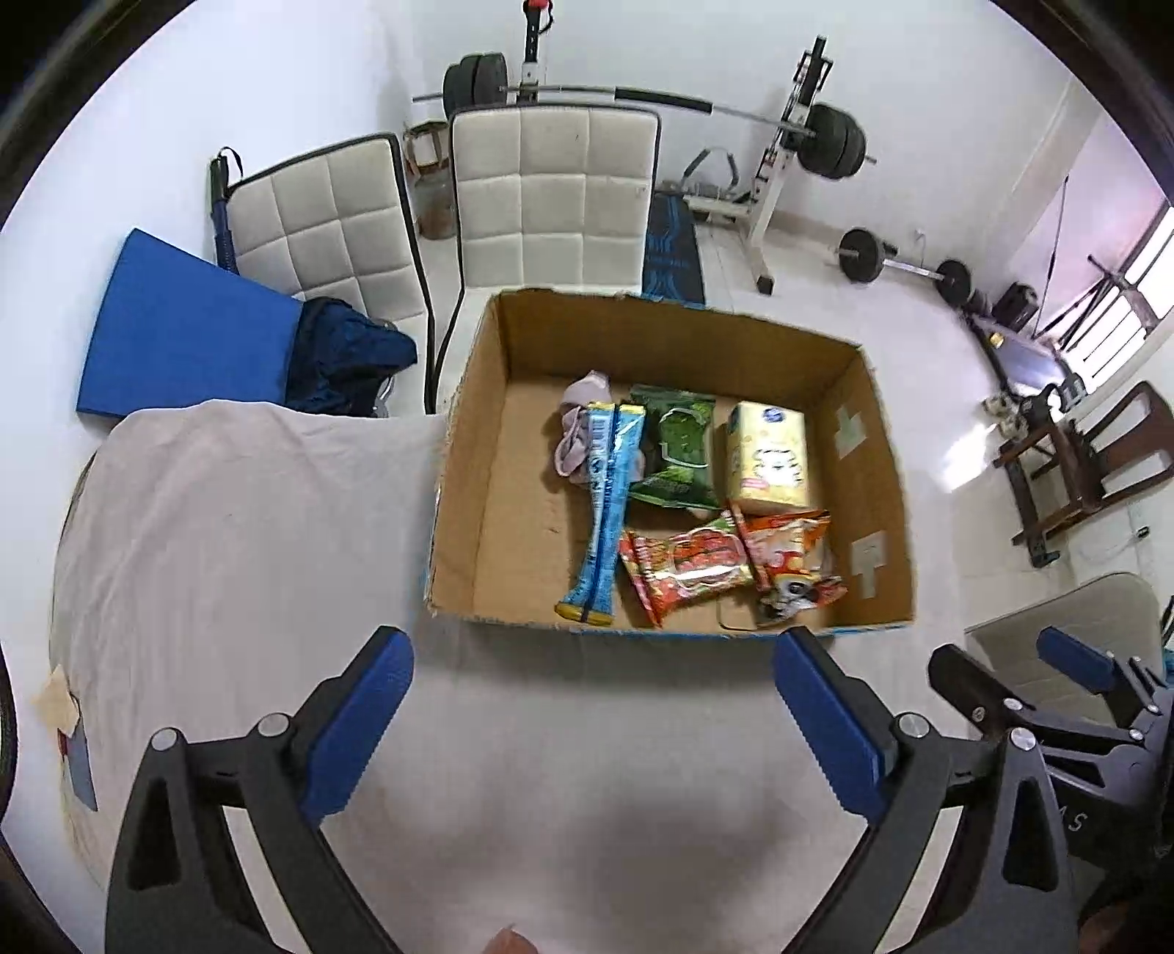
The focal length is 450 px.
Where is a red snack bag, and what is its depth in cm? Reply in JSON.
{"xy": [686, 569], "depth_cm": 32.9}
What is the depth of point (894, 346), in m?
1.533
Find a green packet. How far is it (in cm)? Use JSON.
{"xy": [676, 456], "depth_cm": 34.2}
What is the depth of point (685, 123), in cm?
128.8
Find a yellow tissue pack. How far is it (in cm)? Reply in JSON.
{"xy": [771, 458], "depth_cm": 34.4}
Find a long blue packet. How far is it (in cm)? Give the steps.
Location: (604, 505)
Opposite edges: (587, 624), (614, 405)
Apparent size = √((614 − 587)² + (624 − 405)²) = 221 px
Physical size ≈ 16.6 cm
Distance = focal length × physical size / apparent size = 450 × 16.6 / 221 = 33.8 cm
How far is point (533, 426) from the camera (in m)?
0.393
